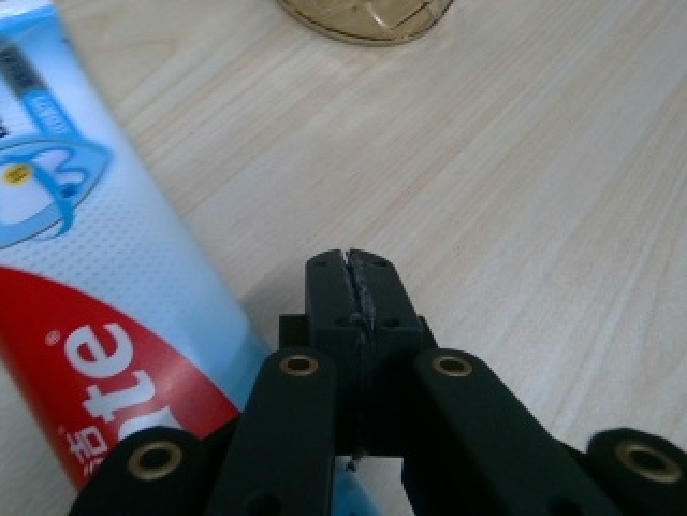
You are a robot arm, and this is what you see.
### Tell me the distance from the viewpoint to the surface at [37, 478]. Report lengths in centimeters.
9.1 cm

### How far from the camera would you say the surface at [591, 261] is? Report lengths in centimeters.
14.4 cm

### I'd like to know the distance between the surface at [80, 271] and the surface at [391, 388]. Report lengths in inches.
2.7 in

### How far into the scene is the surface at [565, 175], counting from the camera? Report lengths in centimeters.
15.6 cm

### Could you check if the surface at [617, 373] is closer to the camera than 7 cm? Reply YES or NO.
NO

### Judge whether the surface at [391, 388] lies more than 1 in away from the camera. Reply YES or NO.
YES

